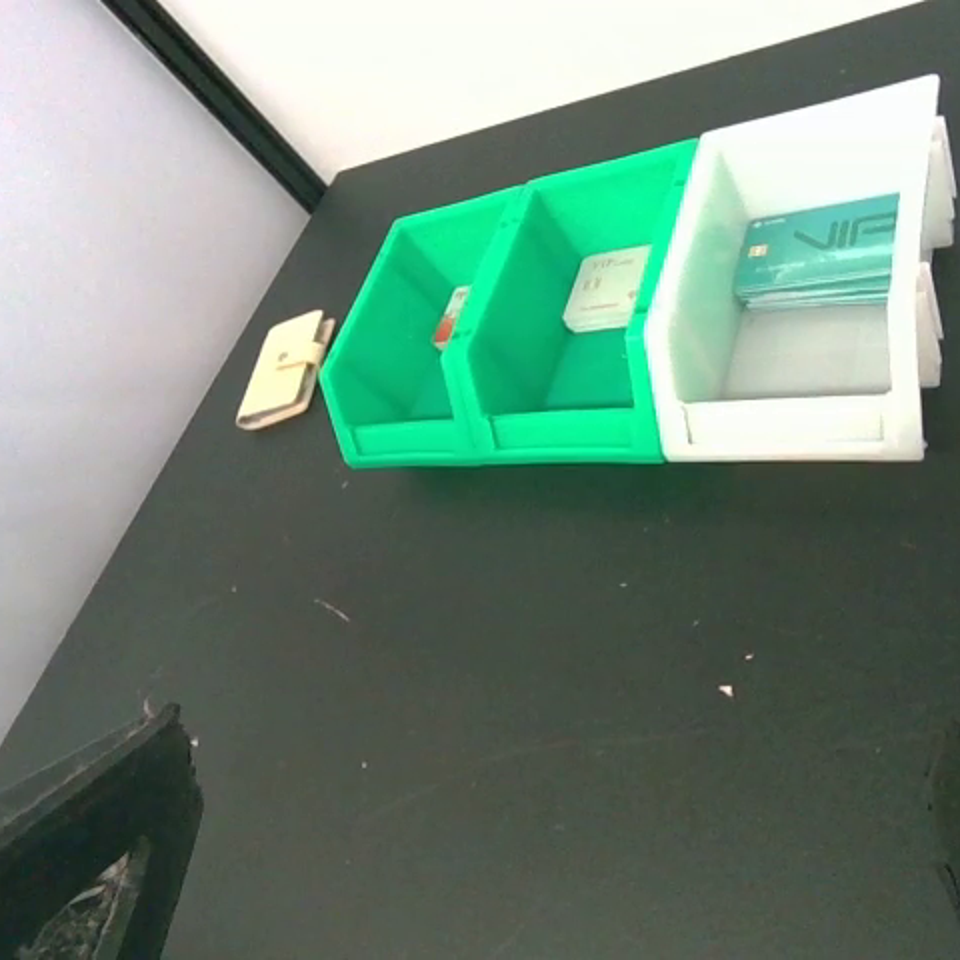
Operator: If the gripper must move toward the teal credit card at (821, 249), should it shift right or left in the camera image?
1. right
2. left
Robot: 1. right
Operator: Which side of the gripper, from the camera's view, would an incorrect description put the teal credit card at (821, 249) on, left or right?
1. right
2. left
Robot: 2. left
